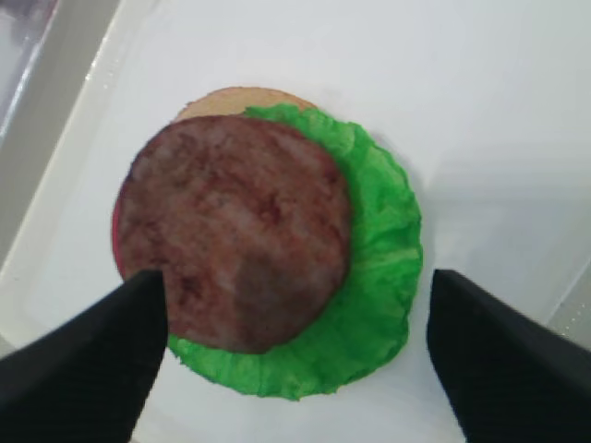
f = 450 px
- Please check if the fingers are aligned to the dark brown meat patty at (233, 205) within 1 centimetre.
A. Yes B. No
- B.
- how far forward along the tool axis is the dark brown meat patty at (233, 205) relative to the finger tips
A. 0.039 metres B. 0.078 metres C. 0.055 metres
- A.
